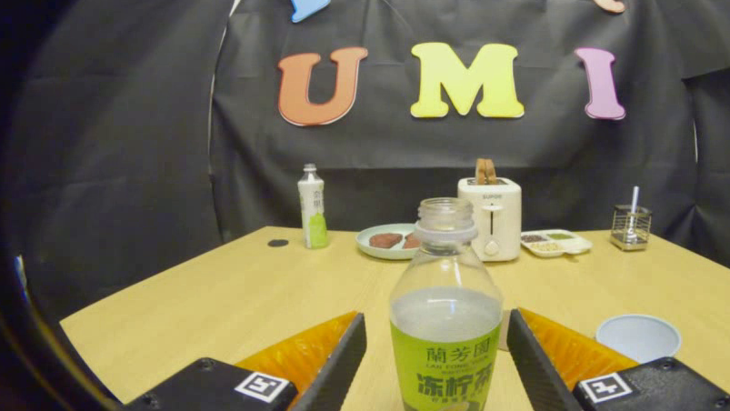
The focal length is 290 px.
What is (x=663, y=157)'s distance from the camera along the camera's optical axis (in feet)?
1.831

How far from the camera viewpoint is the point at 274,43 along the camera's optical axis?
0.858 metres

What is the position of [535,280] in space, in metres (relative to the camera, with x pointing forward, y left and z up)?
(0.383, -0.254, -0.138)

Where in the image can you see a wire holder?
[631, 226]

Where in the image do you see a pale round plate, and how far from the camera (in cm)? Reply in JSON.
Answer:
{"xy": [390, 241], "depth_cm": 63.9}

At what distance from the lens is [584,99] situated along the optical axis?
624 millimetres

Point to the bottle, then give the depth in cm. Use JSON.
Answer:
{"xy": [446, 318], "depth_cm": 11.7}

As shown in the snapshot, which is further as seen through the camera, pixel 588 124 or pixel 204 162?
pixel 204 162

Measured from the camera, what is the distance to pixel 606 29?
557 mm

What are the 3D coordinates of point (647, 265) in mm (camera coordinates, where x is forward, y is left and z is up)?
(332, -496, -137)

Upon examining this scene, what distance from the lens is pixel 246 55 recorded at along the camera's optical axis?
84.8 centimetres

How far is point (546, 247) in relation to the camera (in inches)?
19.33

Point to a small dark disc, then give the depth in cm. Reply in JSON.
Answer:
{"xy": [278, 243], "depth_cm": 70.6}

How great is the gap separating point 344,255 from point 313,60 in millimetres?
698

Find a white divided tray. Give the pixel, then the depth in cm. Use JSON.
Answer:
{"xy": [555, 242], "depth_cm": 51.6}

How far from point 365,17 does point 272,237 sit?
0.827 m

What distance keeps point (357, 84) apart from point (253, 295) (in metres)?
0.706

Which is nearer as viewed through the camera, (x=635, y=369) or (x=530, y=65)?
(x=635, y=369)

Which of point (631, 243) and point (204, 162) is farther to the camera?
point (204, 162)

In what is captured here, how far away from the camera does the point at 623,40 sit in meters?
0.539

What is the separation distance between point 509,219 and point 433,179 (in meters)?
0.348

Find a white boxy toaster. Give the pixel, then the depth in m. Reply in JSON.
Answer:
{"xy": [491, 217], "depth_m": 0.460}

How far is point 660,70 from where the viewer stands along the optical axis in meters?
0.506
